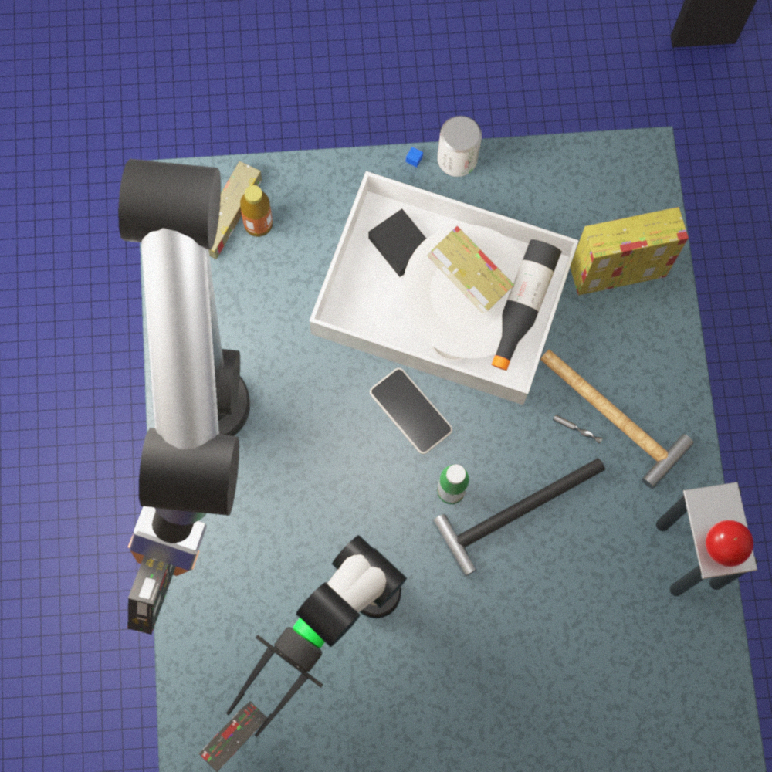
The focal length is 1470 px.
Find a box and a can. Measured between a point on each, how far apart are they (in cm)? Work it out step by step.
Box: at (470, 269), depth ≈ 253.2 cm
Can: at (459, 146), depth ≈ 263.3 cm
Difference across the image ≈ 22.9 cm
Depth difference = 263.3 − 253.2 = 10.1 cm
Distance = √(difference across the image² + depth difference²) = √(22.9² + 10.1²) = 25.0 cm
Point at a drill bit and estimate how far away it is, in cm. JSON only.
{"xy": [575, 428], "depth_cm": 259.7}
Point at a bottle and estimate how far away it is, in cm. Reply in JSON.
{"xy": [452, 484], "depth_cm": 245.6}
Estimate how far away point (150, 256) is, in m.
1.96
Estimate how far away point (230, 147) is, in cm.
363.3
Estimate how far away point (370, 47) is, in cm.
371.6
